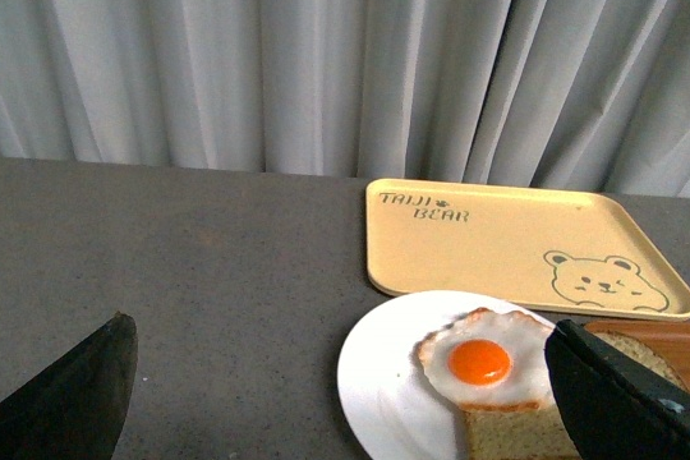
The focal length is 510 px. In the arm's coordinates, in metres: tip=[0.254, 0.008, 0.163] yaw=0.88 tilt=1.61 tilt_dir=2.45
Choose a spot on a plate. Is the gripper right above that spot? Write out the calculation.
Plate: at (389, 404)
Going straight down, the gripper lands: below the image
Gap right in the image ≈ 0.070 m
Gap up in the image ≈ 0.190 m
Image right, in the arm's axes = (cos(yaw), sin(yaw)) = (cos(0.88), sin(0.88)) = (0.637, 0.771)
Image up, in the arm's axes = (-sin(yaw), cos(yaw)) = (-0.771, 0.637)
Move = gap right * image right + gap up * image up = 0.070 * (0.637, 0.771) + 0.190 * (-0.771, 0.637) = (-0.102, 0.175) m
Target = tip + move = (0.254, 0.008) + (-0.102, 0.175) = (0.152, 0.183) m
Length of the move = sqrt((-0.102)^2 + 0.175^2) = 0.203 m
Lined up (within 0.02 m)? 0.203 >= 0.02, so no
